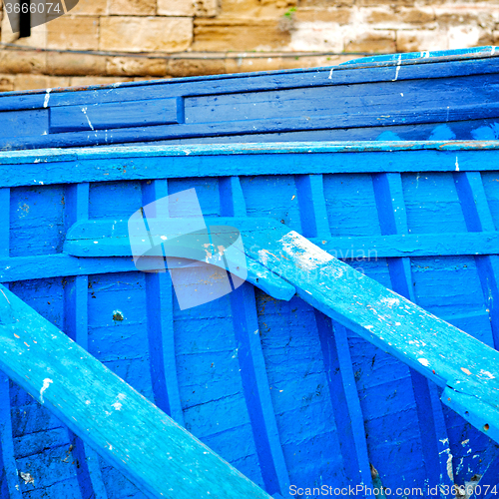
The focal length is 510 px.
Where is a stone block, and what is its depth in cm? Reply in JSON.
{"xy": [238, 35], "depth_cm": 307.4}
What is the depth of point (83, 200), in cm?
119.8
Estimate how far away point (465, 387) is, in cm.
96.7
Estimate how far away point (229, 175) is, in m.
1.259
